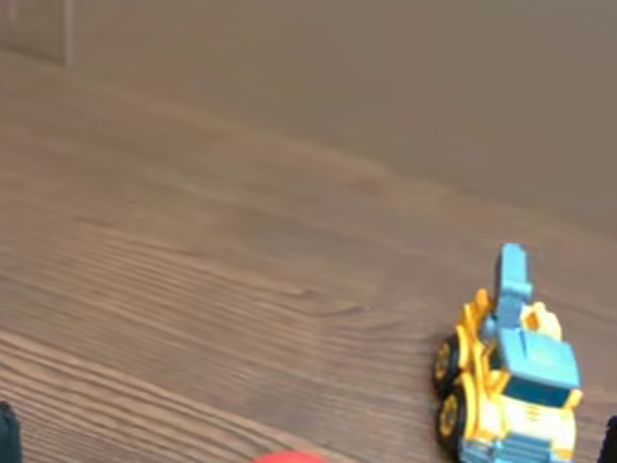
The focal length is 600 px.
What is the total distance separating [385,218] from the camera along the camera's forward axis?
520 millimetres

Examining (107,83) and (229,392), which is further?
(107,83)

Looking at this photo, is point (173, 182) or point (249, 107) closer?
point (173, 182)

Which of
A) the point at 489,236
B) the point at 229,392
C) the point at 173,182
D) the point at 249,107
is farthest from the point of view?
the point at 249,107

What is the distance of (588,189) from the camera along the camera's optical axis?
1.897 feet

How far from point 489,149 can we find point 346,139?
14.3 cm

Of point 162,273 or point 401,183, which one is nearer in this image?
point 162,273

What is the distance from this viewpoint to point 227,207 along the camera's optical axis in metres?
0.478

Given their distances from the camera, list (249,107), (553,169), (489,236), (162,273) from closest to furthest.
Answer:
1. (162,273)
2. (489,236)
3. (553,169)
4. (249,107)

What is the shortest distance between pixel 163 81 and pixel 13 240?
30.3 centimetres

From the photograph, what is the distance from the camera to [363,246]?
1.558 ft

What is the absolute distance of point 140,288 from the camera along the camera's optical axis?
0.376 meters

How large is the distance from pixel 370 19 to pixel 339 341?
324mm

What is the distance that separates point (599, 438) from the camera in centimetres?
35.2

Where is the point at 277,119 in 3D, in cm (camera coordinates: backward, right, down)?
(-62.4, -3.2, -11.7)

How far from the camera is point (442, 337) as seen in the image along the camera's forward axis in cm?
40.1

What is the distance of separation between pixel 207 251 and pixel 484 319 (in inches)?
7.67

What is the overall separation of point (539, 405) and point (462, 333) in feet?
0.210

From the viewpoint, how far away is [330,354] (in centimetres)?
36.4

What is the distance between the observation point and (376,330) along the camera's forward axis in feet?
1.284

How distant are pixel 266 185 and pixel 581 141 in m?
0.302

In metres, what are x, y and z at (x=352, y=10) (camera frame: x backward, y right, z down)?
(-0.554, 0.041, -0.208)

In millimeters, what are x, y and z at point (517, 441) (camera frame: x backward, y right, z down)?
(-290, 102, 103)
